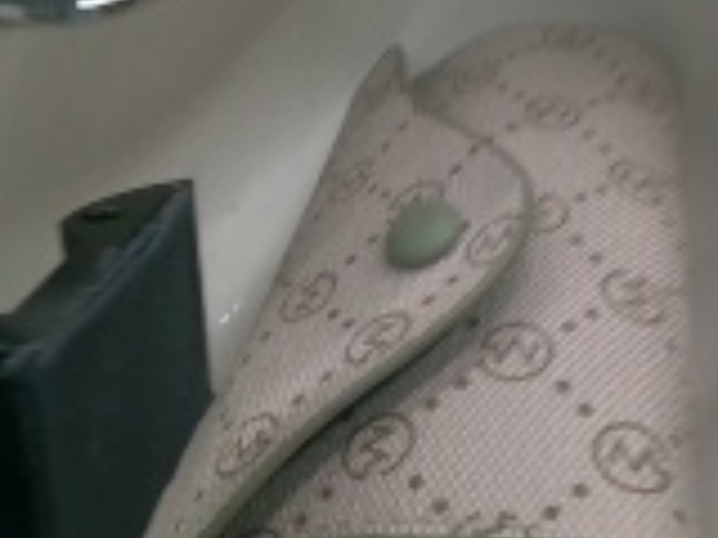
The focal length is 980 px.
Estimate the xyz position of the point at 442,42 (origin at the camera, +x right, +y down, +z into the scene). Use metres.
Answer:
(0.014, -0.038, 0.163)

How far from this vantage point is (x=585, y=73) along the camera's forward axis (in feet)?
0.483

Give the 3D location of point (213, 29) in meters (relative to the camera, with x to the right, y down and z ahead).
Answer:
(-0.023, -0.040, 0.162)

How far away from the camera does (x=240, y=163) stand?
0.576ft

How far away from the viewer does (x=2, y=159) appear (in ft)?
0.428

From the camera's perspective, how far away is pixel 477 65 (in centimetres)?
15.6

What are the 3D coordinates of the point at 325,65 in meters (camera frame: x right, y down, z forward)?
(-0.005, -0.035, 0.169)

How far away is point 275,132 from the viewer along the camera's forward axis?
0.174 m

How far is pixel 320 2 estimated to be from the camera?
0.537ft

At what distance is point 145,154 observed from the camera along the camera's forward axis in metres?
0.166

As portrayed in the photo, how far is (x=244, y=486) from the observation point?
114 millimetres

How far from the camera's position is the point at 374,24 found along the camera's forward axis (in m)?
0.165
